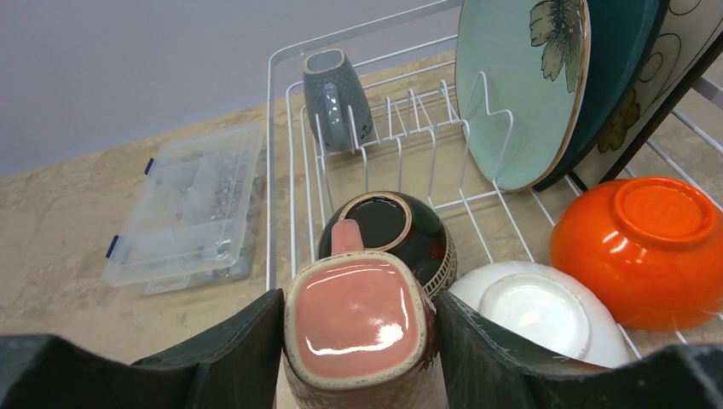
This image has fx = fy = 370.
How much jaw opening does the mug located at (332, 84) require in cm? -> About 6.0cm.
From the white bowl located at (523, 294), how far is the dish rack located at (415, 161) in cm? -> About 23.1cm.
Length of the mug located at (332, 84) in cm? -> About 10.3cm.
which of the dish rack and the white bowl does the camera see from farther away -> The dish rack.
